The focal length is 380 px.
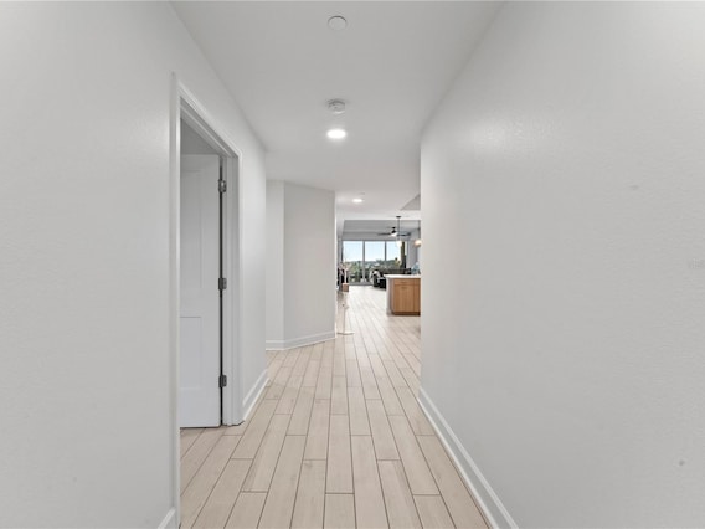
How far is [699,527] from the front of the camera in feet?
2.65

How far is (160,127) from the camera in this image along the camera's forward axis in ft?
5.14

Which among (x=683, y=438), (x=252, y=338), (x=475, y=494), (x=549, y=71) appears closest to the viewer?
(x=683, y=438)

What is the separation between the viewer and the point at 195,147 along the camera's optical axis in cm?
275

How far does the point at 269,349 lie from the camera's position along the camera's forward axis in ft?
17.0

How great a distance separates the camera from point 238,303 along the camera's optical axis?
2.82 meters

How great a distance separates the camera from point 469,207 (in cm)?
213

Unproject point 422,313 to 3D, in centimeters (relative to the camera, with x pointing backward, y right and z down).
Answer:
(-331, 59, 42)

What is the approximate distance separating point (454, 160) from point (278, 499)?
2.15m

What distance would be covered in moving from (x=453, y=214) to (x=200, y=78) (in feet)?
5.40

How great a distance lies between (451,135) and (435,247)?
80 centimetres

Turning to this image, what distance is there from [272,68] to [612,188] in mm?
1902

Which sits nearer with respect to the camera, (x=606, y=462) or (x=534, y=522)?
(x=606, y=462)

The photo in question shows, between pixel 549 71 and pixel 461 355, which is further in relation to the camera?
pixel 461 355

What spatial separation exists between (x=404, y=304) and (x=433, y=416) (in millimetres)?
6137

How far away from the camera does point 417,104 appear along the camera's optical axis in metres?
2.77

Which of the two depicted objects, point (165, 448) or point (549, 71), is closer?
point (549, 71)

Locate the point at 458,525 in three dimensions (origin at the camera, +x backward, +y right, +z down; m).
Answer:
(-1.78, 0.48, 1.20)

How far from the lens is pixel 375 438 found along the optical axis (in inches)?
104

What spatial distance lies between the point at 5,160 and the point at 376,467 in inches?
87.8

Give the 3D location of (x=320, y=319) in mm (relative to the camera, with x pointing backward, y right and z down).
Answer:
(-5773, -486, 834)

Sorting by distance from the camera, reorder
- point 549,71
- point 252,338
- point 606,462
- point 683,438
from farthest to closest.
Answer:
1. point 252,338
2. point 549,71
3. point 606,462
4. point 683,438

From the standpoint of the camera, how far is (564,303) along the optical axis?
4.17ft
